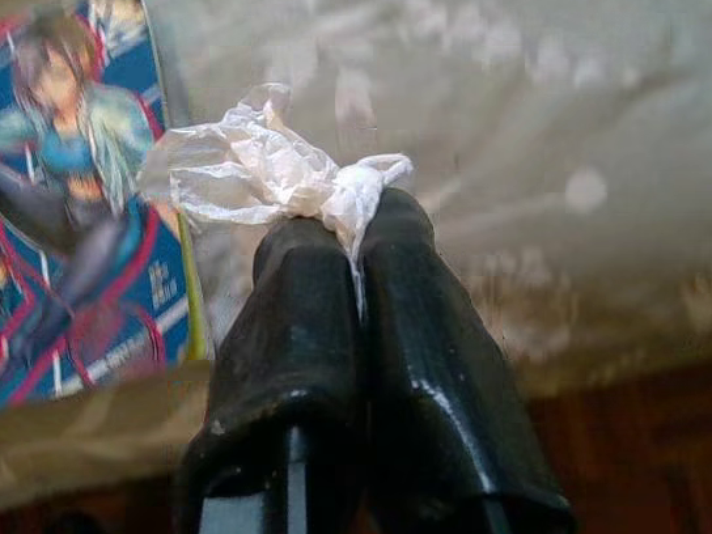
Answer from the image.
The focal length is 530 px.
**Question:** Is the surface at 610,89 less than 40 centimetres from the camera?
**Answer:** Yes

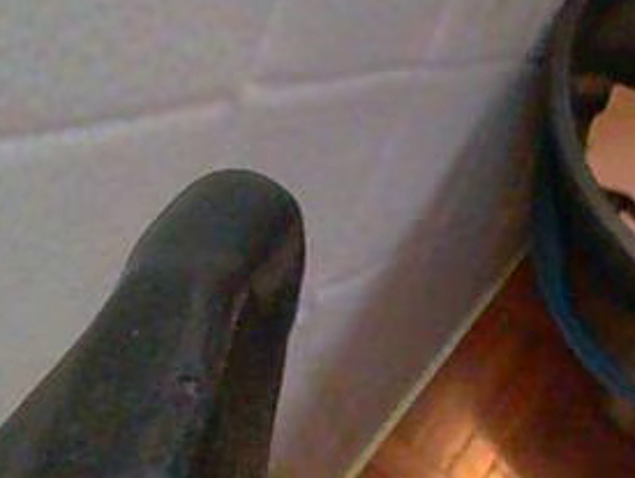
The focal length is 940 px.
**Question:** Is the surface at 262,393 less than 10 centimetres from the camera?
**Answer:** Yes

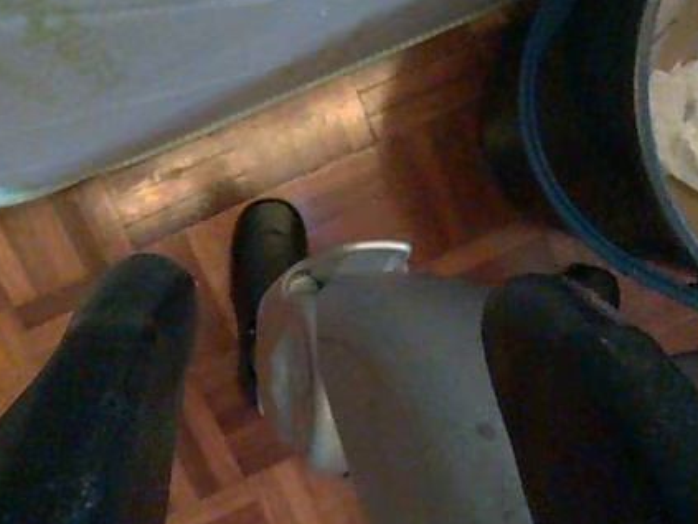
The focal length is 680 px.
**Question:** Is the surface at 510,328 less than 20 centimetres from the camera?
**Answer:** Yes

